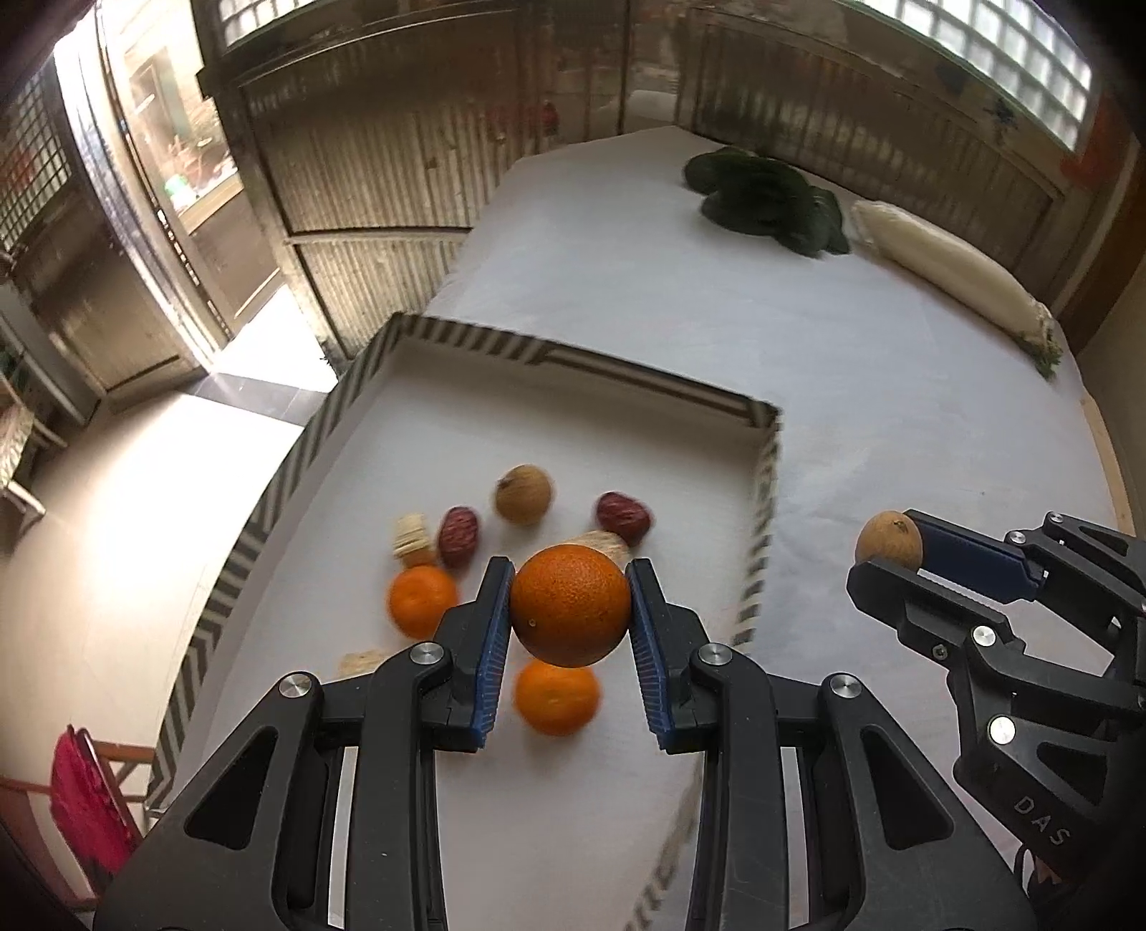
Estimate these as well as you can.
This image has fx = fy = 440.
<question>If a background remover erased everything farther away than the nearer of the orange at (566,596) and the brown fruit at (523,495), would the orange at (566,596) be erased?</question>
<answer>no</answer>
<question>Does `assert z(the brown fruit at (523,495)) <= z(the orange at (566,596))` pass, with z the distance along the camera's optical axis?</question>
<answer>no</answer>
